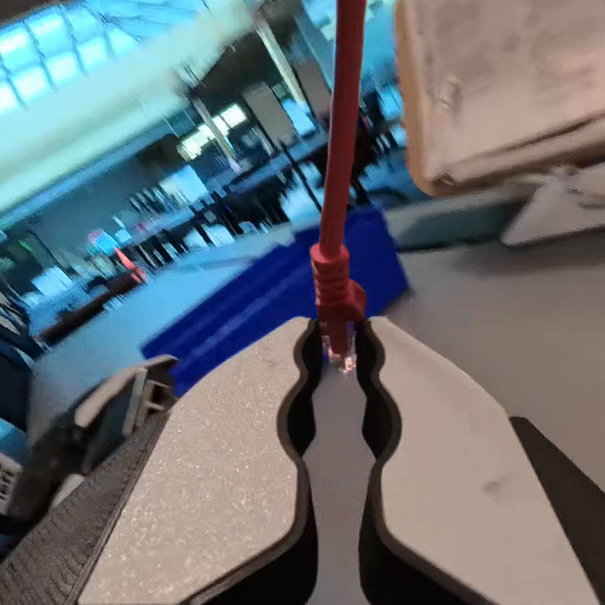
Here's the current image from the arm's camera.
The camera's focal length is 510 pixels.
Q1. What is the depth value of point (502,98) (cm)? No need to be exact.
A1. 48cm

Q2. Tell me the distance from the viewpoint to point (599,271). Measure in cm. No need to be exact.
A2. 42cm

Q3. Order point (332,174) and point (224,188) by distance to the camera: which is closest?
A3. point (332,174)

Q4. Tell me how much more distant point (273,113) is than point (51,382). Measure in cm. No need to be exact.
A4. 187cm

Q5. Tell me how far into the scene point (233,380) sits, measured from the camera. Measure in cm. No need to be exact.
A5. 10cm

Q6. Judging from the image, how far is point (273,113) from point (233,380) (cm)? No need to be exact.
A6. 331cm

